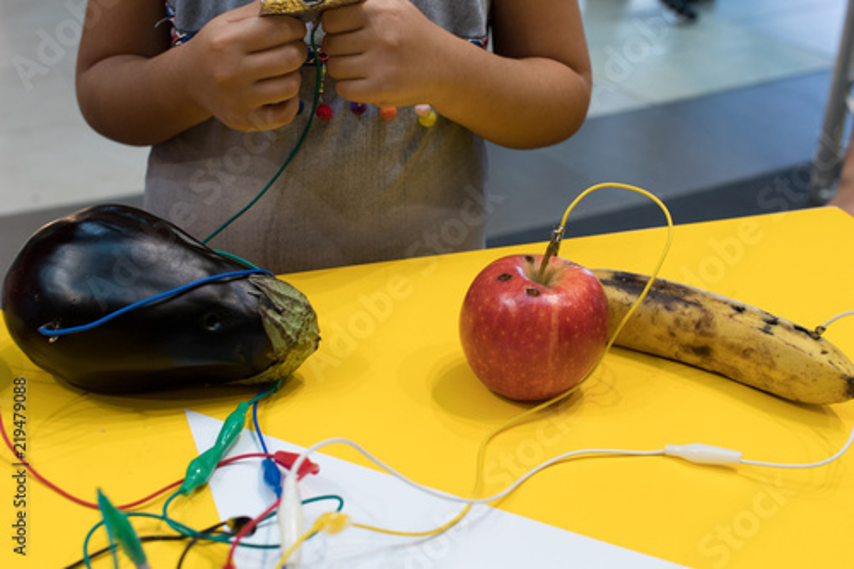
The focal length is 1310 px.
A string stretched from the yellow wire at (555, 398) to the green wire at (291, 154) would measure 10.0 inches.
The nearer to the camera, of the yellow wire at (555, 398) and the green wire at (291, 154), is the yellow wire.
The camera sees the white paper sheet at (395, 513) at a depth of 23.6 inches.
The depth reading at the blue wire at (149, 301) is 25.2 inches.
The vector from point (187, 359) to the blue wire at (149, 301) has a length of 1.4 inches.
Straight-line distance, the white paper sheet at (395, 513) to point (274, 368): 4.2 inches.
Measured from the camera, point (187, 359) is 25.6 inches away.
